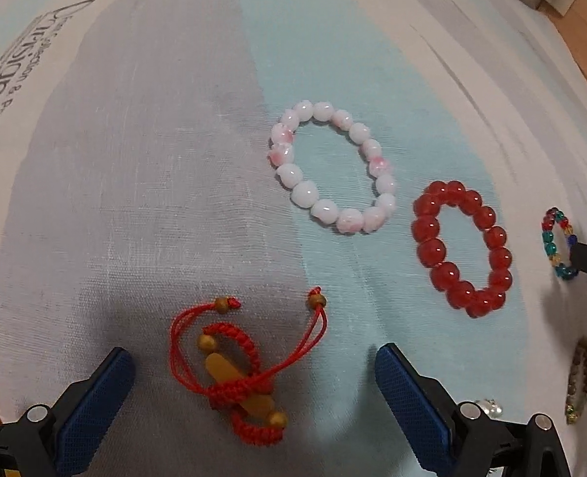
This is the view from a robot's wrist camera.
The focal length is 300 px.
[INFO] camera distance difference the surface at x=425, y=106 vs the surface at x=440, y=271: 59 millimetres
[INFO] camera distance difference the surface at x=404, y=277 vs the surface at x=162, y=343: 34 millimetres
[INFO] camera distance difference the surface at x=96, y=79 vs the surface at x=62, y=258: 49 millimetres
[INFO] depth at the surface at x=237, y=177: 137 millimetres
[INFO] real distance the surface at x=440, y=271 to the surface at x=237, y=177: 108 millimetres
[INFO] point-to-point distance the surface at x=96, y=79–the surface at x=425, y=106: 232 millimetres
